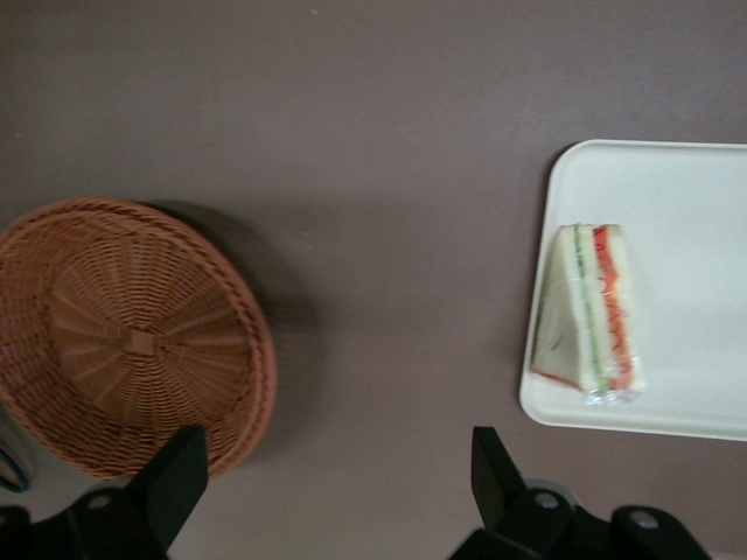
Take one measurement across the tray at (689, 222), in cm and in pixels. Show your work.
Physical span ~ 27.0 cm
Edge pixels: (632, 431), (642, 141)
Span in pixels = sqrt((642 - 632)**2 + (431 - 141)**2) = 290 px
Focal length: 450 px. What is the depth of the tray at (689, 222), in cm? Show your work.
Distance from the camera = focal length * physical span / span in pixels = 450 * 27.0 / 290 = 41.9 cm
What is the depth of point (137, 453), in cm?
47.4
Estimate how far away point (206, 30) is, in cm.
37.9
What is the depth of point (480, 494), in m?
0.13
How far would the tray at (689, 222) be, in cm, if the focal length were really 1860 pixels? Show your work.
Distance from the camera = focal length * physical span / span in pixels = 1860 * 27.0 / 290 = 173.2 cm
